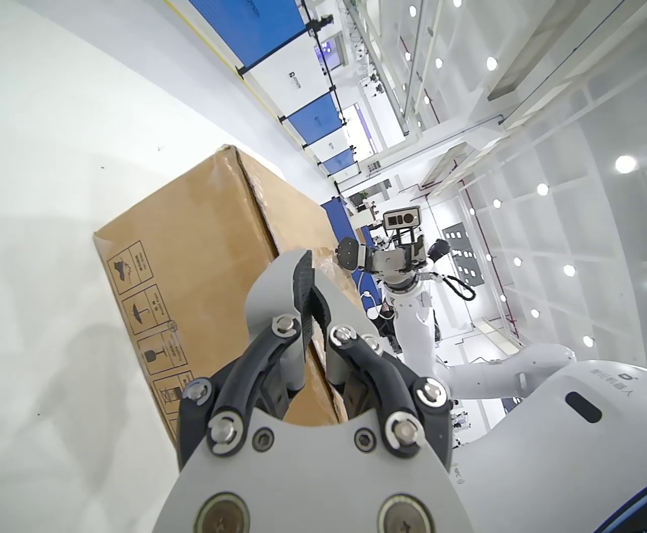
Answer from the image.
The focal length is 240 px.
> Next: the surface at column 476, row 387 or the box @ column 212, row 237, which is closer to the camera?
The box @ column 212, row 237.
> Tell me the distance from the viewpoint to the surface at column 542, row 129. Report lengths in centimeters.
424.3 cm.
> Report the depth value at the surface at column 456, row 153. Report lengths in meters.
6.721 m.
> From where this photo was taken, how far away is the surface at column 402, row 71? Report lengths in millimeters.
6110 mm.
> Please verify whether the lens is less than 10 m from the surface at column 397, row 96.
Yes.
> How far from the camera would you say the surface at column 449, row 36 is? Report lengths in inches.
181.1 in.
